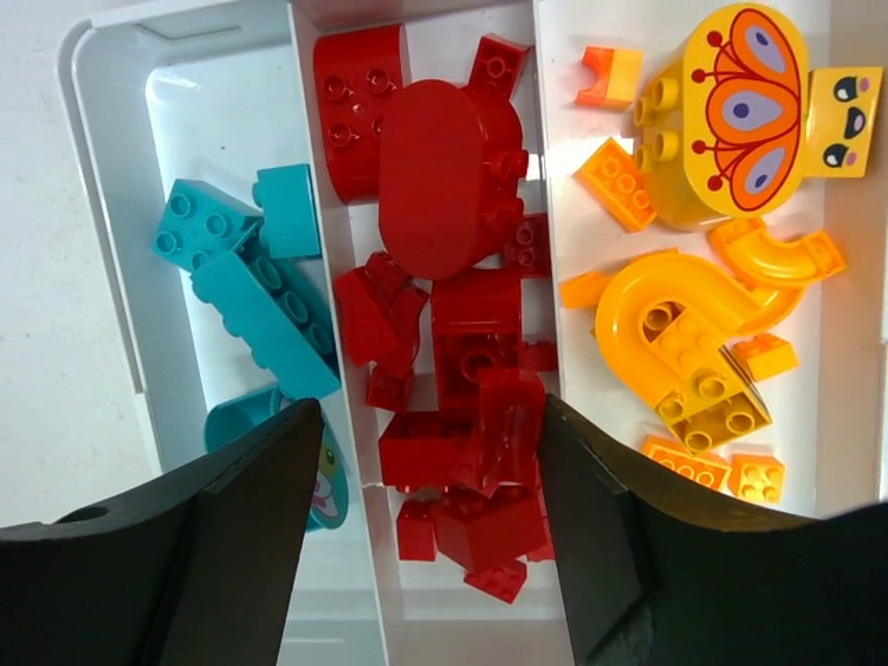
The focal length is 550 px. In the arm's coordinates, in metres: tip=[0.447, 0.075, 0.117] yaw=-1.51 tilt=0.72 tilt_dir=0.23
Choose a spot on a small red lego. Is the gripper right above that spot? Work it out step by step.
Small red lego: at (501, 582)
Spot straight below the gripper: (453, 366)
Gap right in the image ≈ 0.017 m
Gap up in the image ≈ -0.099 m
Image right, in the arm's axes = (cos(yaw), sin(yaw)) = (cos(-1.51), sin(-1.51)) = (0.061, -0.998)
Image up, in the arm's axes = (-sin(yaw), cos(yaw)) = (0.998, 0.061)
Move = gap right × image right + gap up × image up = 0.017 × (0.061, -0.998) + (-0.099) × (0.998, 0.061) = (-0.098, -0.023) m
Target = tip + move = (0.447, 0.075) + (-0.098, -0.023) = (0.349, 0.052) m
Length of the move = √((-0.098)² + (-0.023)²) = 0.101 m
Lined up (within 0.02 m)? 0.101 ≥ 0.02, so no
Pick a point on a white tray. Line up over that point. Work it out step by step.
White tray: at (186, 89)
Spot straight below the gripper: (453, 366)
Gap right in the image ≈ -0.111 m
Gap up in the image ≈ 0.107 m
Image right, in the arm's axes = (cos(yaw), sin(yaw)) = (cos(-1.51), sin(-1.51)) = (0.061, -0.998)
Image up, in the arm's axes = (-sin(yaw), cos(yaw)) = (0.998, 0.061)
Move = gap right × image right + gap up × image up = -0.111 × (0.061, -0.998) + 0.107 × (0.998, 0.061) = (0.100, 0.117) m
Target = tip + move = (0.447, 0.075) + (0.100, 0.117) = (0.547, 0.192) m
Length of the move = √(0.100² + 0.117²) = 0.154 m
Lined up already (within 0.02 m)? 0.154 ≥ 0.02, so no
